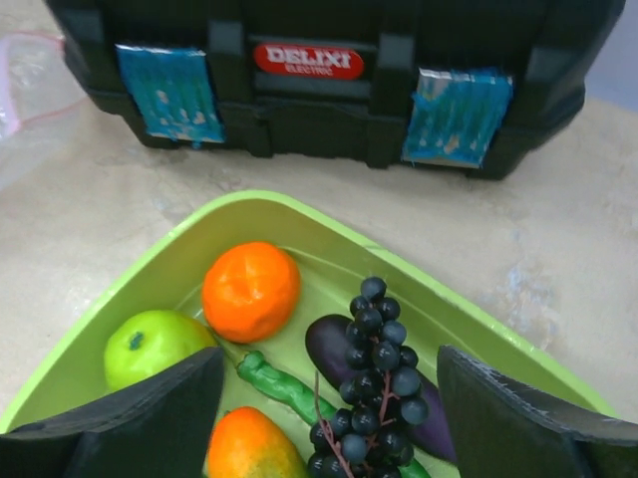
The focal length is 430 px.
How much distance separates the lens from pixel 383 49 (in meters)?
0.29

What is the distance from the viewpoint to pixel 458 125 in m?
0.33

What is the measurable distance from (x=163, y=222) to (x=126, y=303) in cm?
12.1

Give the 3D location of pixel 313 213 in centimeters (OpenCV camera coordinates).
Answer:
(-0.4, -1.9, 33.1)

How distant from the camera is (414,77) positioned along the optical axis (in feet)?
0.99

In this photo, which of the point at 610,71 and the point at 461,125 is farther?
the point at 610,71

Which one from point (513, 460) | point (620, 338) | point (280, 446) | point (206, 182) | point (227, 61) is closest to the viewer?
point (513, 460)

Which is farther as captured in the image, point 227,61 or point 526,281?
point 526,281

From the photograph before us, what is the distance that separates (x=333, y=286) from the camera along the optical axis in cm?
37.7

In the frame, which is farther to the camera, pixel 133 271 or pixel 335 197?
pixel 335 197

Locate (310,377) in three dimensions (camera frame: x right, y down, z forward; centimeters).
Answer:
(-0.7, 11.2, 34.8)

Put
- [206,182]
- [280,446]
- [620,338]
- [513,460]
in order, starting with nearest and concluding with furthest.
[513,460]
[280,446]
[620,338]
[206,182]

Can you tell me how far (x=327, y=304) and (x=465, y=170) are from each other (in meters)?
0.19

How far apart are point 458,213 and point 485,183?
0.156ft

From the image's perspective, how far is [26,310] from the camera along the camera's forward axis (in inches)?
15.24

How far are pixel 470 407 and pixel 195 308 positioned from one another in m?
0.30

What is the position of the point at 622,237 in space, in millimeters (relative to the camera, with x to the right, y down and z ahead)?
(291, -1, 400)

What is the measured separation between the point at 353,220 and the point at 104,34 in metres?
0.25

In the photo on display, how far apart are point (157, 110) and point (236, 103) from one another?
0.07 metres

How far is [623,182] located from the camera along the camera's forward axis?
42.6 cm

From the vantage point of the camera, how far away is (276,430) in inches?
11.61

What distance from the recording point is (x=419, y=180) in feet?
1.42

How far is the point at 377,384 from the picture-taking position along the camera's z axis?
278 mm
